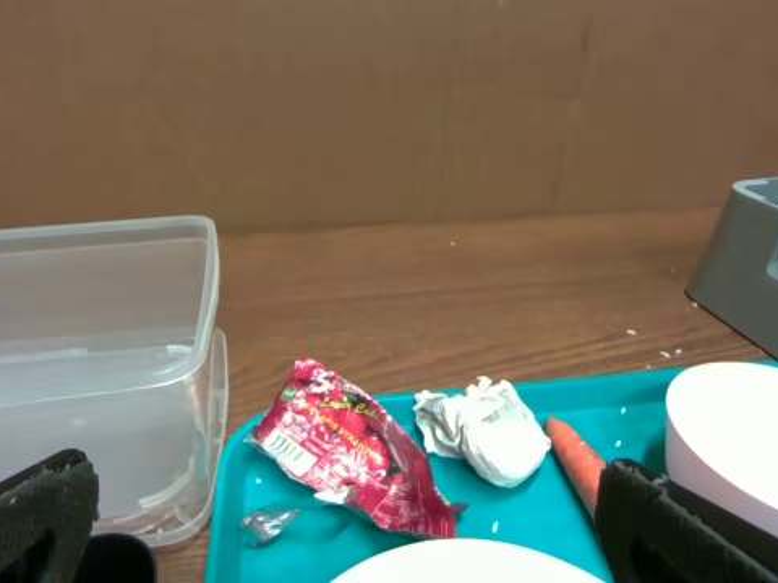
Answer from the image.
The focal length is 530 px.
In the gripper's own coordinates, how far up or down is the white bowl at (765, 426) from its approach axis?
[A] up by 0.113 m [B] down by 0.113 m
B
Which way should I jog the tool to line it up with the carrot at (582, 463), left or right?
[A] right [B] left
A
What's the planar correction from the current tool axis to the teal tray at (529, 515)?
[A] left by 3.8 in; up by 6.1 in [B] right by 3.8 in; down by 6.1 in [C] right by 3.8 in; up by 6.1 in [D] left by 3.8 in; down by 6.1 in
B
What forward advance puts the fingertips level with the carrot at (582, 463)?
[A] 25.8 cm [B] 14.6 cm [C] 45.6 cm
B
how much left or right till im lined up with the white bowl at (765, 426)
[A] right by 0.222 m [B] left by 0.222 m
A
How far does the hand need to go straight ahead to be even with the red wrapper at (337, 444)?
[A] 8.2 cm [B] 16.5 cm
B
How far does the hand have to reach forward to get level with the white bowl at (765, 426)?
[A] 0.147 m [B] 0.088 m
A
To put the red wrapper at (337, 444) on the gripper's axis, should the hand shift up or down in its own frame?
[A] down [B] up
A
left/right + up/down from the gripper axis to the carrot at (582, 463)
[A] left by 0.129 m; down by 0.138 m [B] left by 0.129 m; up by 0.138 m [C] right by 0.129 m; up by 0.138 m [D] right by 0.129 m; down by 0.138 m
D
